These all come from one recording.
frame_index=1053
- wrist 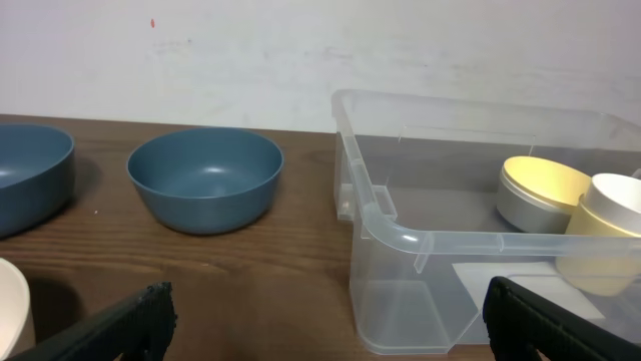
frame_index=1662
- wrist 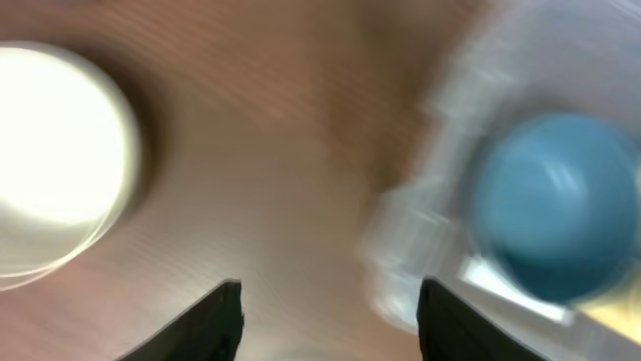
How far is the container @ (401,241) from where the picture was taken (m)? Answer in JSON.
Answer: {"value_m": 0.343}
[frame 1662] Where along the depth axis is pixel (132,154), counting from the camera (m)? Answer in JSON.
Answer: {"value_m": 0.296}
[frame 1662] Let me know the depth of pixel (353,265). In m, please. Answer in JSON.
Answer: {"value_m": 0.336}
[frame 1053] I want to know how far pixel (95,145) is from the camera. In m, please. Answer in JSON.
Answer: {"value_m": 0.488}
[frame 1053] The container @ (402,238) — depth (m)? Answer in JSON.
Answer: {"value_m": 0.177}
